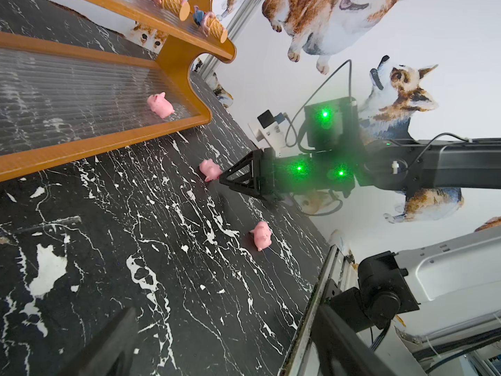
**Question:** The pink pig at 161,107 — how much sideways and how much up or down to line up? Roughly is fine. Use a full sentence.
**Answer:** In the plane at right angles to the fingers, the tool must move to align with the pink pig at 161,107 by 5 inches to the left and 1 inch up.

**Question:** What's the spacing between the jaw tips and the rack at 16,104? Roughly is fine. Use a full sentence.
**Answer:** The distance separating the rack at 16,104 from the fingertips is 13 inches.

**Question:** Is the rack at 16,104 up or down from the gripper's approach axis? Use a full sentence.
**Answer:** In gripper coordinates, the vertical direction toward the rack at 16,104 is up.

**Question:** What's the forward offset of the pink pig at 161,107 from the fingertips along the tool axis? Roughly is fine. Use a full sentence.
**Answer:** Only counting the approach direction, the pink pig at 161,107 is forward of the fingertip plane by 15 inches.

